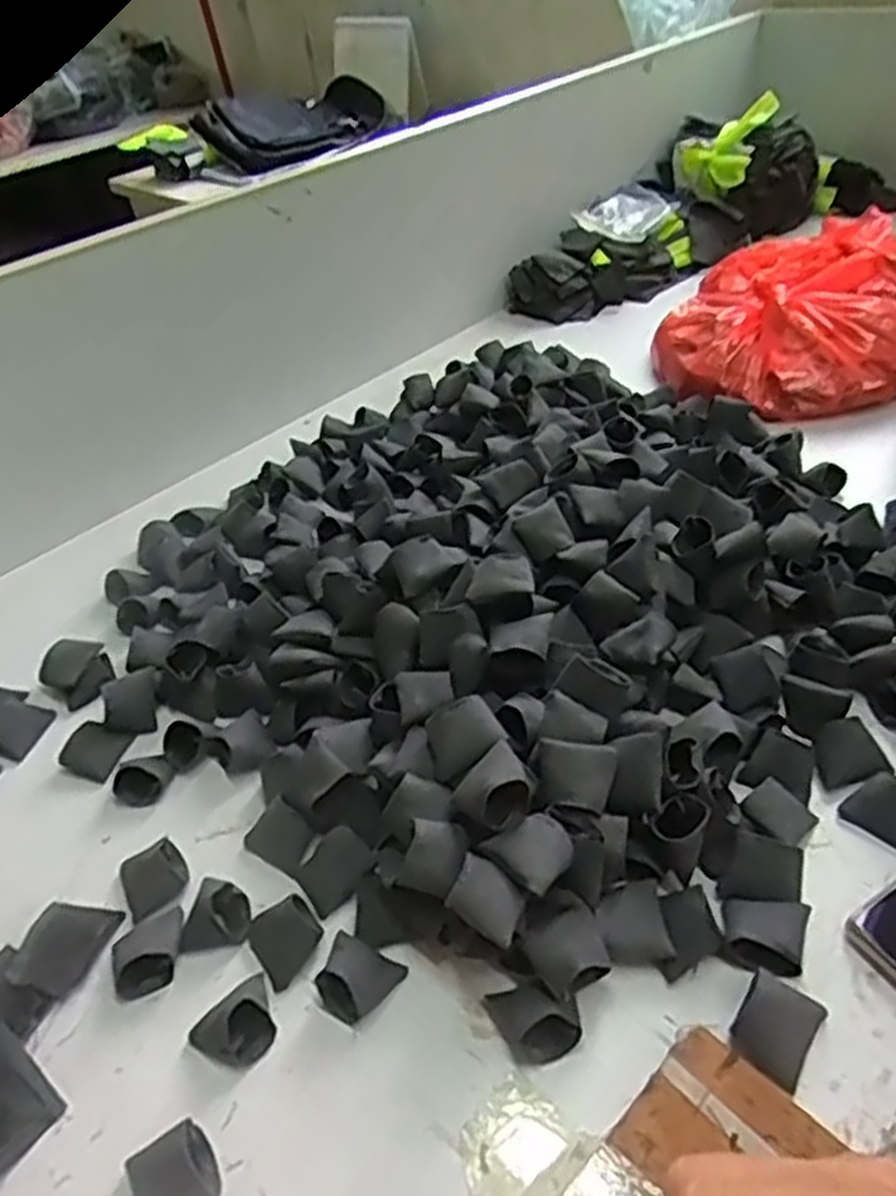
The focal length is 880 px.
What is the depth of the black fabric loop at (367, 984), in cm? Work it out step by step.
Opposite edges: (334, 938), (405, 979)
True span ≈ 4.3 cm
Apparent span = √((405 − 334)² + (979 − 938)²) = 82 px
Depth = focal length × true span / apparent span = 880 × 4.3 / 82 = 46.1 cm
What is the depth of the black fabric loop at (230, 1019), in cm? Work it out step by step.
Opposite edges: (189, 1045), (265, 980)
True span ≈ 5.0 cm
Apparent span = √((265 − 189)² + (1045 − 980)²) = 100 px
Depth = focal length × true span / apparent span = 880 × 5.0 / 100 = 44.0 cm
